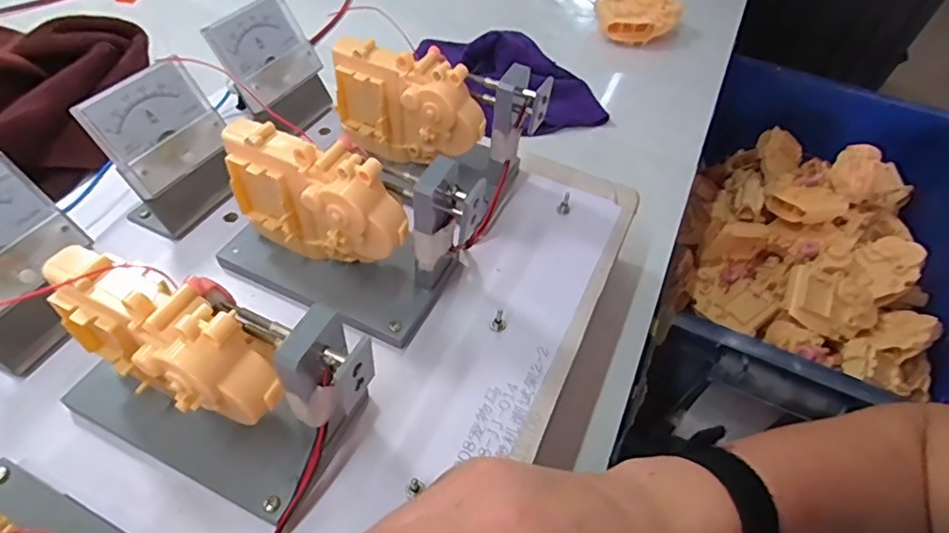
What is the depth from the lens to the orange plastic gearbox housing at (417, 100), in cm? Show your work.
Edge pixels: (335, 107), (480, 106)
Real size across the view ≈ 8.9 cm
Apparent size = √((480 − 335)² + (107 − 106)²) = 145 px
Focal length ≈ 550 px
Depth = focal length × real size / apparent size = 550 × 8.9 / 145 = 33.8 cm
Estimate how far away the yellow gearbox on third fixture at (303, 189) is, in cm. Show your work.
Edge pixels: (229, 174), (407, 220)
Real size across the view ≈ 9.6 cm
Apparent size = √((407 − 229)² + (220 − 174)²) = 184 px
Depth = focal length × real size / apparent size = 550 × 9.6 / 184 = 28.7 cm
